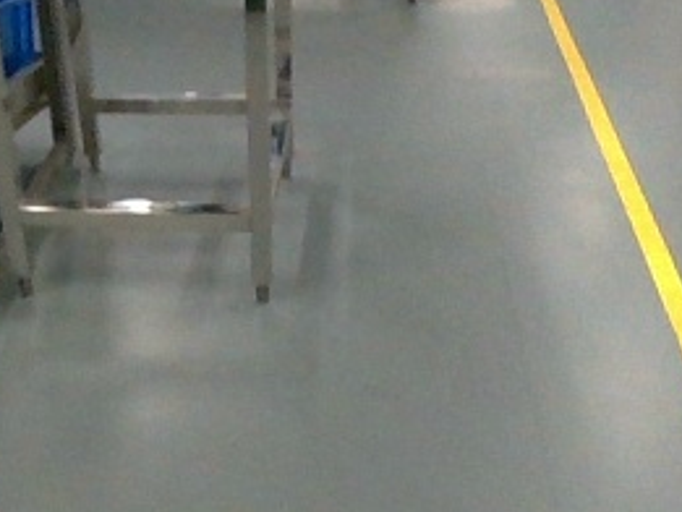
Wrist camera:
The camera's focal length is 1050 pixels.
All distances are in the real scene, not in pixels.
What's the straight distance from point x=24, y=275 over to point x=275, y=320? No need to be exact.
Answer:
0.5 metres
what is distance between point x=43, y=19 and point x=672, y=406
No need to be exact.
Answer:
1.6 metres
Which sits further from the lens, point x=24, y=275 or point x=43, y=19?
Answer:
point x=43, y=19
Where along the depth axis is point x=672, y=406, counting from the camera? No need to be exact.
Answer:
1.8 metres
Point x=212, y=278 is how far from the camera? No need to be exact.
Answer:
2.1 metres
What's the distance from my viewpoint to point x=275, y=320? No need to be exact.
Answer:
2.0 metres
